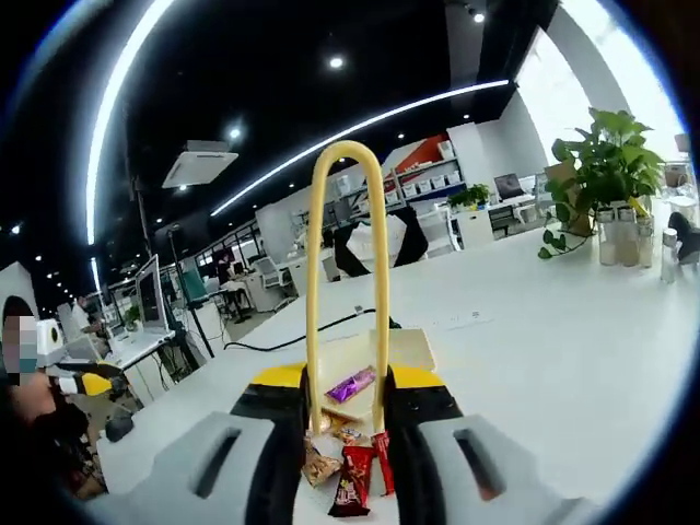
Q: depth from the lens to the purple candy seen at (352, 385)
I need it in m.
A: About 0.29 m
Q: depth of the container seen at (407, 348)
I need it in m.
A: About 0.34 m
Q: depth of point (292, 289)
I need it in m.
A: About 4.12 m
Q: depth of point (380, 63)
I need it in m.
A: About 2.05 m
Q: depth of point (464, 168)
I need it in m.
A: About 3.97 m
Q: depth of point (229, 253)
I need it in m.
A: About 4.80 m
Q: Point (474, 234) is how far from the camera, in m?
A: About 2.31 m
